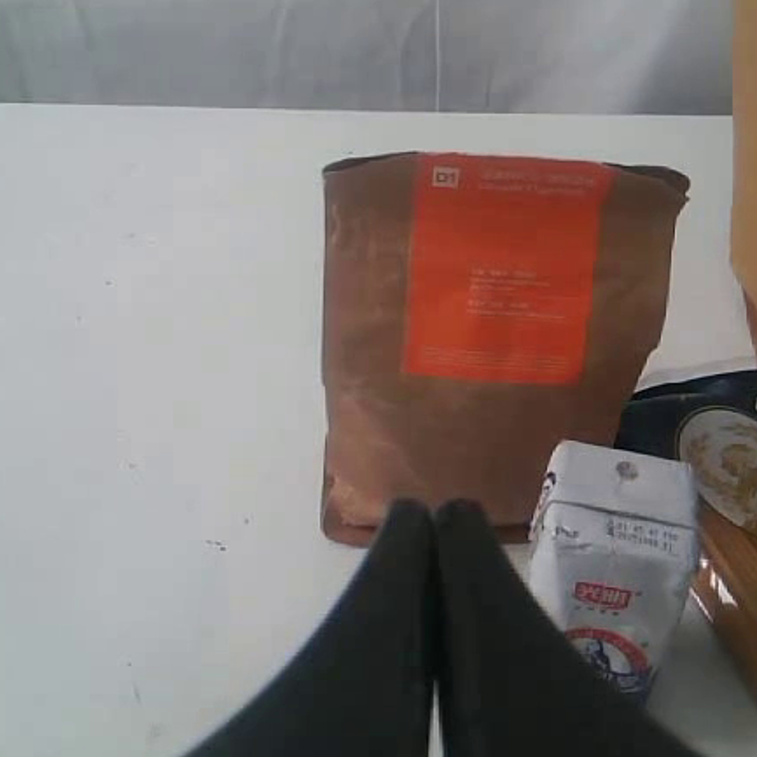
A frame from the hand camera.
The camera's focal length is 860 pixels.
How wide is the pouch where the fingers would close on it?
11.8 centimetres.
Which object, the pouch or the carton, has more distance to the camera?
The pouch.
